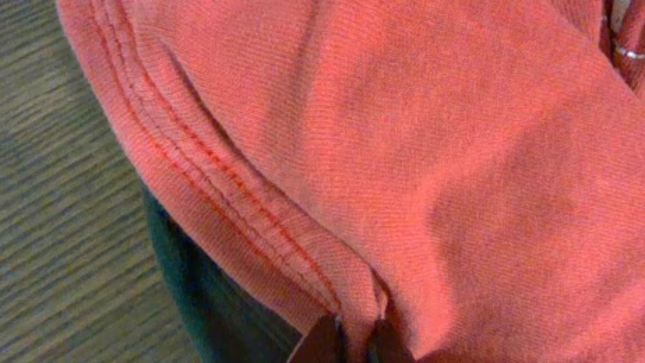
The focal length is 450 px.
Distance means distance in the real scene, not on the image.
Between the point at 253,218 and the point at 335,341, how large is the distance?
0.03 meters

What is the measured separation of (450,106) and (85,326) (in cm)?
10.0

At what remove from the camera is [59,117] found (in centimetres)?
12.4

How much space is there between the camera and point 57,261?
116mm

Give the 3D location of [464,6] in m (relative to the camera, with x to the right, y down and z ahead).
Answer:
(0.023, -0.028, 0.071)

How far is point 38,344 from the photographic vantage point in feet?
0.37

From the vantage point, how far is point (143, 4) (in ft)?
0.25

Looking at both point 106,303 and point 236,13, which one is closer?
point 236,13

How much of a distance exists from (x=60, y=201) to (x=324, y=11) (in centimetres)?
8.9

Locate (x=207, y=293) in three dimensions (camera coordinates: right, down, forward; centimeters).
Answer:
(-2.5, 2.5, 10.3)

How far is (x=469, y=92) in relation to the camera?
75 millimetres

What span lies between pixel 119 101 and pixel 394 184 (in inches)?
2.03

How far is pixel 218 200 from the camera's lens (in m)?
0.08

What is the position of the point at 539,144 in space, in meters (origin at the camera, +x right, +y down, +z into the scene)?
(0.038, -0.006, 0.077)

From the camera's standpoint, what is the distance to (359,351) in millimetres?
81

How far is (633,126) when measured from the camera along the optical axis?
77 millimetres

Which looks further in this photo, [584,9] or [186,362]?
[186,362]

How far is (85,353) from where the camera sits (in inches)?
4.42

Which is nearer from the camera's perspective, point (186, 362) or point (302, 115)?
point (302, 115)

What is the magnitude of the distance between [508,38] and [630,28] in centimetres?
3.0

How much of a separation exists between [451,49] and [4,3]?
126 millimetres
